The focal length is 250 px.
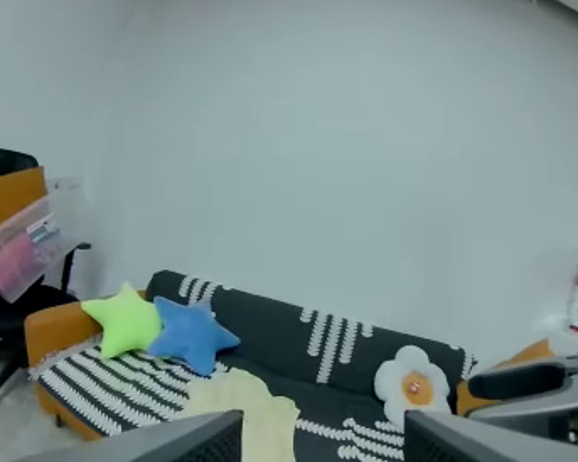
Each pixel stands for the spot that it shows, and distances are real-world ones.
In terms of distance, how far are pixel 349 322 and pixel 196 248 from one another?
0.786 m

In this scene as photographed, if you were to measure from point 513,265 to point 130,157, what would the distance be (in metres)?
1.954

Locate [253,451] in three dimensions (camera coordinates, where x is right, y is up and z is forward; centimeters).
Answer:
(-10.4, -53.0, 47.8)

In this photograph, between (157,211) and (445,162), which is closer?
(445,162)

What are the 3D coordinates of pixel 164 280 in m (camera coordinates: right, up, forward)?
(-0.606, -0.219, 1.170)

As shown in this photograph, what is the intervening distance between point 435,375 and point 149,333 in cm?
108.7

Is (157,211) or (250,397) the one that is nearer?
(250,397)

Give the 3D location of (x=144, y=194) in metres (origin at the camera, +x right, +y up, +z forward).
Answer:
(-0.761, 0.213, 1.303)

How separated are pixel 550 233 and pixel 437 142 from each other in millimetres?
644

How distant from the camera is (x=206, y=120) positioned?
1230 mm

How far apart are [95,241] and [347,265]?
1.463 m

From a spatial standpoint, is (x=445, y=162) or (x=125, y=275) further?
(x=125, y=275)

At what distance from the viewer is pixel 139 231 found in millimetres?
1302

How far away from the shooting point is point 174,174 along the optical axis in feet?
4.130

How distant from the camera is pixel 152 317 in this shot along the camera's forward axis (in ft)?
2.853

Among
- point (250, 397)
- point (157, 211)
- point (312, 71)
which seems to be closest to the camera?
point (250, 397)

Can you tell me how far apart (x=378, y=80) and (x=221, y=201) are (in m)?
0.871

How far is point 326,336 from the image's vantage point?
94.4cm

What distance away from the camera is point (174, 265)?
4.046 feet

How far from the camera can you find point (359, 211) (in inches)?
40.28

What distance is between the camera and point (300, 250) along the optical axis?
3.524ft

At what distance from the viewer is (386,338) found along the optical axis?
2.962 feet

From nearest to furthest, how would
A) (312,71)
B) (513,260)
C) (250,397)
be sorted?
(250,397) < (513,260) < (312,71)
